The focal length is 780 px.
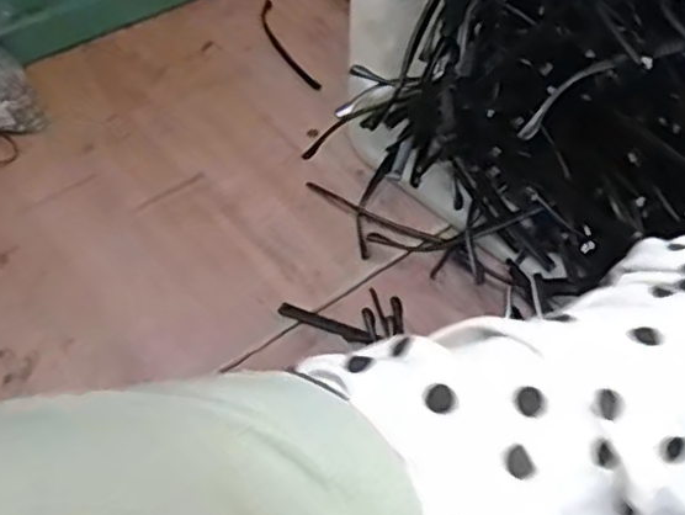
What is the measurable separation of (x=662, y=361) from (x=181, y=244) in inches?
16.26

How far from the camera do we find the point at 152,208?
60.6 cm

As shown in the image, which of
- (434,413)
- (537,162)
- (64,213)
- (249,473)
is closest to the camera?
(249,473)

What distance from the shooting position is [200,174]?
629mm

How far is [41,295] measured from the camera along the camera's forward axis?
57.7cm

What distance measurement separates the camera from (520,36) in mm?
469

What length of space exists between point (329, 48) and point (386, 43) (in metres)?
0.181

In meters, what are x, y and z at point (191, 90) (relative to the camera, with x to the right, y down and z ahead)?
(-0.133, -0.148, 0.697)

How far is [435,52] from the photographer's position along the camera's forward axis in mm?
515

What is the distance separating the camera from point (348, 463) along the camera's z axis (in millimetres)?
204

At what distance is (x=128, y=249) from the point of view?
23.15 inches

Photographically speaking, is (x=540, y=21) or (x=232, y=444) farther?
(x=540, y=21)

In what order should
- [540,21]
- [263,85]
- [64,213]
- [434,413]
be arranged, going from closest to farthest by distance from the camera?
1. [434,413]
2. [540,21]
3. [64,213]
4. [263,85]

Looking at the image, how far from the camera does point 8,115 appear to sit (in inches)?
25.56

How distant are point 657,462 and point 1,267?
506mm

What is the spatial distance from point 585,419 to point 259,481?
94 millimetres

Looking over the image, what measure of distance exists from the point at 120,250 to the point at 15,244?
8.1cm

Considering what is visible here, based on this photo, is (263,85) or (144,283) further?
(263,85)

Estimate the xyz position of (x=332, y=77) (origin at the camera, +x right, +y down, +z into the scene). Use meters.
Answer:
(-0.009, -0.158, 0.682)

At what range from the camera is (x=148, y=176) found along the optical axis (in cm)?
62.6

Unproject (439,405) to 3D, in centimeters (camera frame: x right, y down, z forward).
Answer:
(2.7, 4.2, 22.2)

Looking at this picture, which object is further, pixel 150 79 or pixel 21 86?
pixel 150 79

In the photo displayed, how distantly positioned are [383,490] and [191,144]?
49.2 cm
